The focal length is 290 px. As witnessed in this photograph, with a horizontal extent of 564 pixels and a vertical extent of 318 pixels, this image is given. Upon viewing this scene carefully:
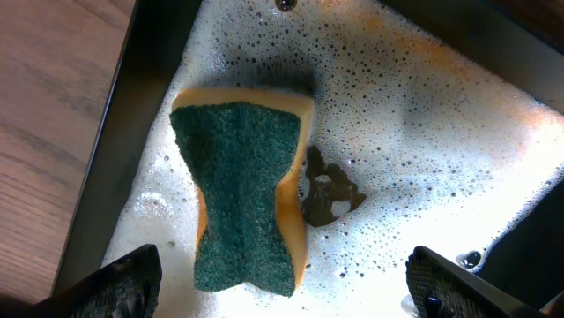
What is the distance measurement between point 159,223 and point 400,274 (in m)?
0.136

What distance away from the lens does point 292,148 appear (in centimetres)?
10.5

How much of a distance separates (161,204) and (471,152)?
0.512 ft

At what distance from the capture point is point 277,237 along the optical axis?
0.119 m

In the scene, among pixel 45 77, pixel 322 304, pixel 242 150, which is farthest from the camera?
pixel 322 304

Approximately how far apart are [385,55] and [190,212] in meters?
0.121

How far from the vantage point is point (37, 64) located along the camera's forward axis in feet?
0.424

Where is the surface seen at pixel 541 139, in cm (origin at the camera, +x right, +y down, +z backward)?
(11.9, -1.0, -13.0)

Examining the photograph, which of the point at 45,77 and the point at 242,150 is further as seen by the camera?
the point at 45,77

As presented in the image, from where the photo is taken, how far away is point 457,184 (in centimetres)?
14.0

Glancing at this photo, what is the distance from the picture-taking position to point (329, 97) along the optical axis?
0.420 feet

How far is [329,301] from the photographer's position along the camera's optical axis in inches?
6.63

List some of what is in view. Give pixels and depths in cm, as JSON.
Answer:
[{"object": "green-topped sponge", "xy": [242, 199], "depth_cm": 11.4}, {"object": "brown blob", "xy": [328, 196], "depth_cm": 14.5}]

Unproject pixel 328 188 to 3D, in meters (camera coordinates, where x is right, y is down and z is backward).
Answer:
(0.022, 0.014, -0.143)

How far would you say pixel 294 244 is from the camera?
0.131 m

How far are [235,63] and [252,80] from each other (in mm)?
10

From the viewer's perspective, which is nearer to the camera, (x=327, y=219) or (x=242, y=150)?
(x=242, y=150)

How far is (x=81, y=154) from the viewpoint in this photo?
0.144 metres
